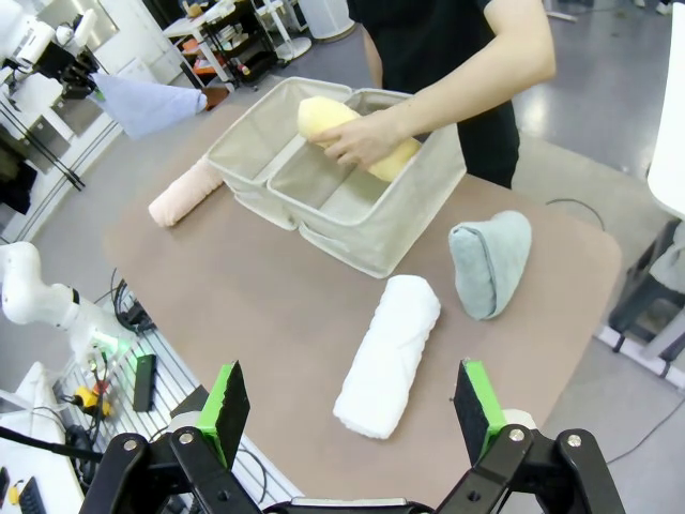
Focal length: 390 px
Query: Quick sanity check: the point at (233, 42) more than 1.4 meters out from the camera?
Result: yes
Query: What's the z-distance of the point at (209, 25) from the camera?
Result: Around 254.0 centimeters.
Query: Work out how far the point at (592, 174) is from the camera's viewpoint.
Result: That's 157.5 centimeters.
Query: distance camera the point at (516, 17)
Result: Around 40.1 centimeters.
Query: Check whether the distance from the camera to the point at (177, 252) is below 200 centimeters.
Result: yes
